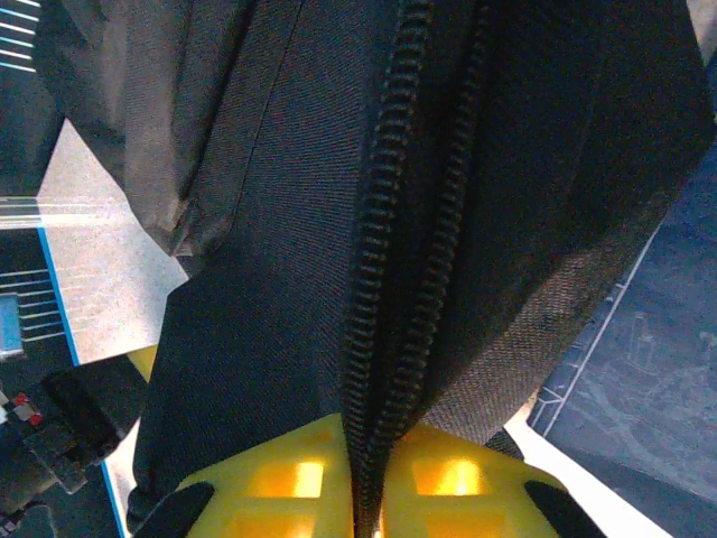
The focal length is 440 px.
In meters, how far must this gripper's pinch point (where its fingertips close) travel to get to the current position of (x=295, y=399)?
0.07

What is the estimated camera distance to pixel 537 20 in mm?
74

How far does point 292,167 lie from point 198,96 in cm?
7.5

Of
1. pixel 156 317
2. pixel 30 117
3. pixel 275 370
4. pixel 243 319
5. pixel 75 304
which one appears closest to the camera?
pixel 275 370

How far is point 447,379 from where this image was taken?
84 mm

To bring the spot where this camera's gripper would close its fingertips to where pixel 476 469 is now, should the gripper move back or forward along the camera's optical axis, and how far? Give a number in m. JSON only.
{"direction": "back", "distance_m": 0.023}

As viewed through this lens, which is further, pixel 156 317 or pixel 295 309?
pixel 156 317

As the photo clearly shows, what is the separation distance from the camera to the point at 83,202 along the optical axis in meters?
0.54

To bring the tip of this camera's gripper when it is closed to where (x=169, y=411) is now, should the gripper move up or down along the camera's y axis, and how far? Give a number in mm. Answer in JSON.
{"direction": "down", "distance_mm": 27}

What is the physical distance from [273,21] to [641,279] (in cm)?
16.7

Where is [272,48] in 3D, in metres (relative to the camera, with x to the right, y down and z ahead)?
(-0.036, -0.091, 0.177)

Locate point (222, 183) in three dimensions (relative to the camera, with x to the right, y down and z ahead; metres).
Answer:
(-0.069, -0.045, 0.220)

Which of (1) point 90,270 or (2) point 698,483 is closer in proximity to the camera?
(2) point 698,483

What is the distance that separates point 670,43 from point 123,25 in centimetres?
22.9

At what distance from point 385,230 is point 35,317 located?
32.35 inches

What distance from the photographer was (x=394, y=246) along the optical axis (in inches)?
2.67

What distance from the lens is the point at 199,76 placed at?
0.675 feet

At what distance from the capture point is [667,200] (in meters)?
0.12

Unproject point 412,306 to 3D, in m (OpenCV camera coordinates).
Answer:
(0.009, 0.005, 0.072)

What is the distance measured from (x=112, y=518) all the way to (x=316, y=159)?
0.75 metres

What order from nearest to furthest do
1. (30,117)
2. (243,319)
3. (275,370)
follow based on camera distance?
(275,370) < (243,319) < (30,117)

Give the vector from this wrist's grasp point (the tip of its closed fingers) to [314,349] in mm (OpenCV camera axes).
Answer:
(-18, -8, 64)

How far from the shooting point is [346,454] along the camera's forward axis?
7.4 cm

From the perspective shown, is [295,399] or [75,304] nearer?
[295,399]

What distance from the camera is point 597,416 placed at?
0.525 ft

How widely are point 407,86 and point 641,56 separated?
75 mm

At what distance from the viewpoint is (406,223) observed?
0.222 ft
